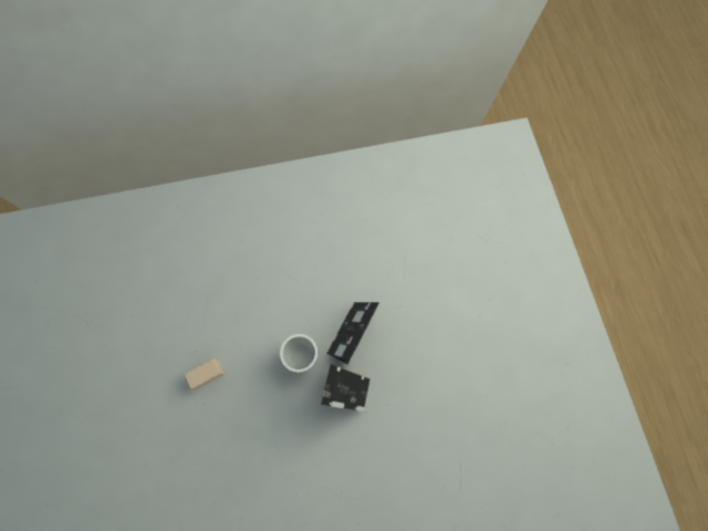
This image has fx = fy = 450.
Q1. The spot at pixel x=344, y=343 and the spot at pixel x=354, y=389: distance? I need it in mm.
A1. 67mm

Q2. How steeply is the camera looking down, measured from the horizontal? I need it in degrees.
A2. 74 degrees

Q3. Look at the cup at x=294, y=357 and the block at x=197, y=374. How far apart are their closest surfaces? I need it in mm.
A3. 92mm

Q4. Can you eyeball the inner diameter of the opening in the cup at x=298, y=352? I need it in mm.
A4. 46mm

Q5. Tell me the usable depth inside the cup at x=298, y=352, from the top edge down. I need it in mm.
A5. 53mm

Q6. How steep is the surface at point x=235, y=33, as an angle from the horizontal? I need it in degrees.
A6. 90 degrees

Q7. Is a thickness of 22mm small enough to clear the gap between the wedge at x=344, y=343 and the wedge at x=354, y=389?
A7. no

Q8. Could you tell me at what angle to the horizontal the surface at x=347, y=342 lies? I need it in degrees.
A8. 67 degrees

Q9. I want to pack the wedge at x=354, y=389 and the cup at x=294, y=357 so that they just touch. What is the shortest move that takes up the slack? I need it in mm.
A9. 23mm

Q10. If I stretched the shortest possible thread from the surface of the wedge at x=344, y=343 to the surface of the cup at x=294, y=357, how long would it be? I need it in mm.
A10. 19mm

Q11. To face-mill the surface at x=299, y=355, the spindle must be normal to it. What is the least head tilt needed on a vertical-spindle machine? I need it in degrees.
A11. 0 degrees

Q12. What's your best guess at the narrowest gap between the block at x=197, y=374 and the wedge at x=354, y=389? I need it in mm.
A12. 154mm

